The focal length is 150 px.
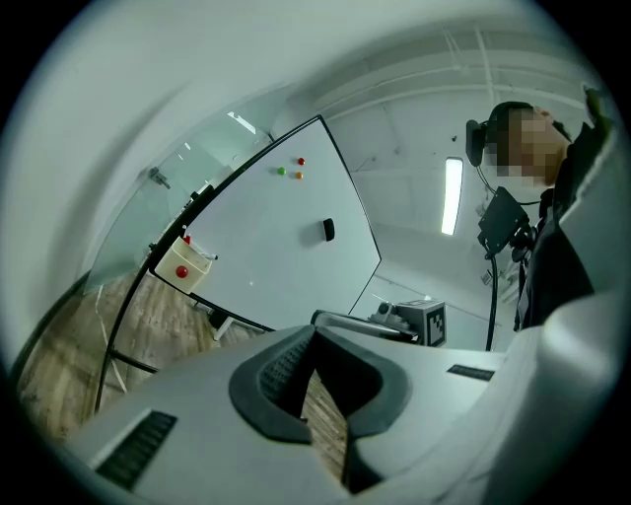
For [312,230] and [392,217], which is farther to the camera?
[392,217]

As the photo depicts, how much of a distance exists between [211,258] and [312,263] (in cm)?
44.2

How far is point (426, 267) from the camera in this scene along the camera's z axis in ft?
8.915

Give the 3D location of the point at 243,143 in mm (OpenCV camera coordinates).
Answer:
(-791, -1197, 1344)

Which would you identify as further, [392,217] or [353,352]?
[392,217]

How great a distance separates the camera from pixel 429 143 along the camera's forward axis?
148.1 cm

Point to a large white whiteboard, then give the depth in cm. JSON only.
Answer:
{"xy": [286, 246], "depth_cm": 60.7}

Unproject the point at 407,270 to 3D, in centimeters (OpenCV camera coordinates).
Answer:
(202.6, 42.0, 292.8)

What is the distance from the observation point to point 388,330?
0.146 metres

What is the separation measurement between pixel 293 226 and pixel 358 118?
8.005 ft

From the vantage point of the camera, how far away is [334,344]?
82 mm

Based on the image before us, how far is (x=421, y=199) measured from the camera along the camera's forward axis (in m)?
2.321

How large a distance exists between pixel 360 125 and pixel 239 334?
12.265ft

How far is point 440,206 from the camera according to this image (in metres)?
2.141

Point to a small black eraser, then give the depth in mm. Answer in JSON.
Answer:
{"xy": [327, 230], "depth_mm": 693}

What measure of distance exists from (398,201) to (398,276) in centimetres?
159.4

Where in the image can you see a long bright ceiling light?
(452, 196)

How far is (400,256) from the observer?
3.117 metres

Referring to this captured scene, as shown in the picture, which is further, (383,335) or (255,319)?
(255,319)

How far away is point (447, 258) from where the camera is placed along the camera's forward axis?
2.504 meters
